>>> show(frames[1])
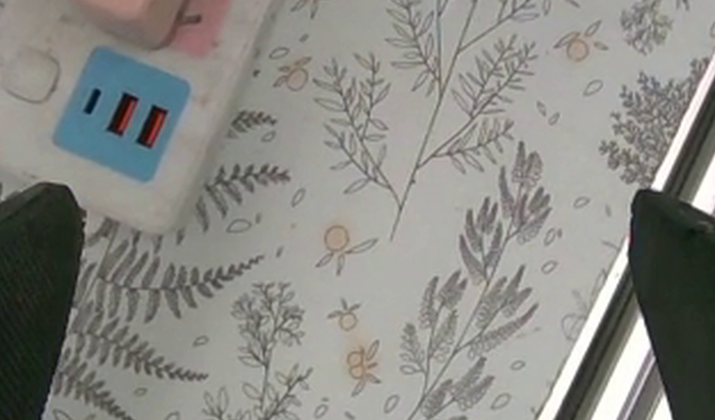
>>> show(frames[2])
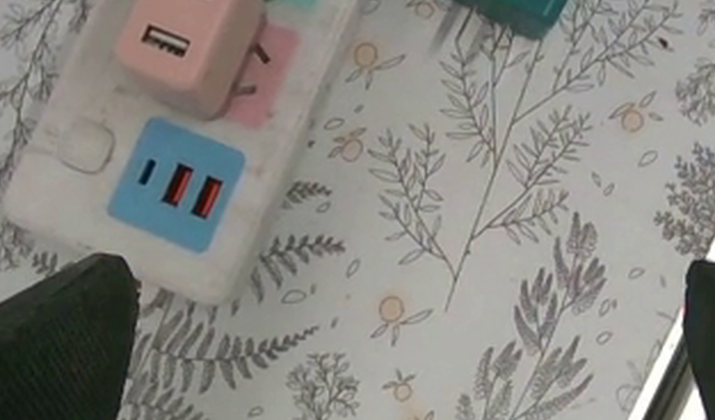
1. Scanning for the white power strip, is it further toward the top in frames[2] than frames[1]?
no
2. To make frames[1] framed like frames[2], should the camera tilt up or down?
up
